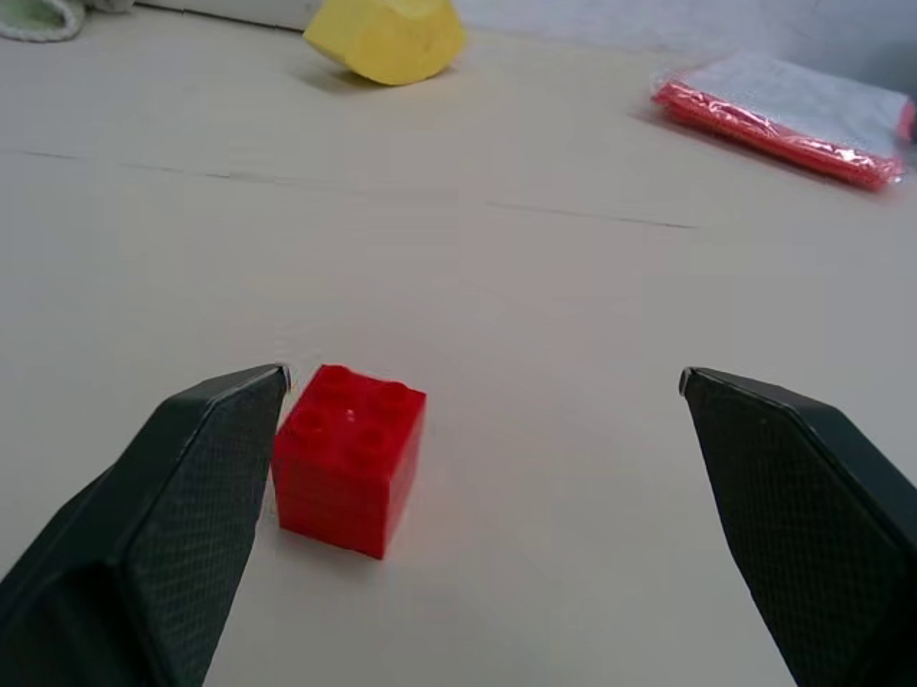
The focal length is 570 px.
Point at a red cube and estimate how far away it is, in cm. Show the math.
Position in the image: (348, 440)
Edges: (319, 538), (369, 378)
Apparent size = √((369 - 319)² + (538 - 378)²) = 168 px
Actual size ≈ 4.5 cm
Distance = focal length · actual size / apparent size = 570 · 4.5 / 168 = 15.3 cm
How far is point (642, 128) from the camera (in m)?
0.466
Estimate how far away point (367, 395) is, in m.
0.151
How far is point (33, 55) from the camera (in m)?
0.414
